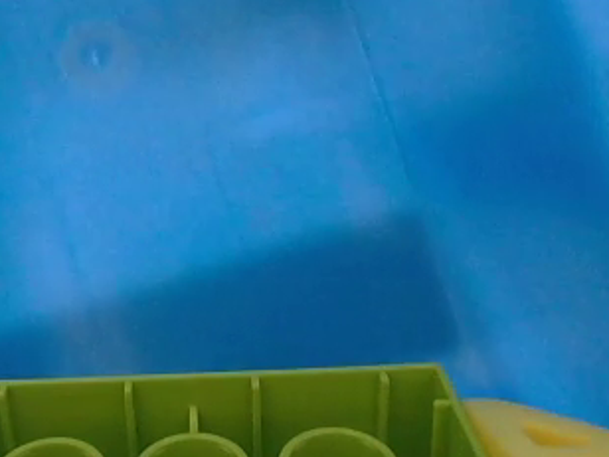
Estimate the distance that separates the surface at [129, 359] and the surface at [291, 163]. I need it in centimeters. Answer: 6.0
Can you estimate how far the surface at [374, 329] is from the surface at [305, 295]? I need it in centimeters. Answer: 1.7
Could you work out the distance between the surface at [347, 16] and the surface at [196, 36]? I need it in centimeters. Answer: 3.5
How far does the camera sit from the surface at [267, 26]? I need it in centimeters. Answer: 17.9
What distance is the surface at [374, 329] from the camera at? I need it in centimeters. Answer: 18.4
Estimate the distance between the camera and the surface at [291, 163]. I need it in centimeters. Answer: 18.1
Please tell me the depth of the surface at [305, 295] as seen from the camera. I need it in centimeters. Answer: 18.3
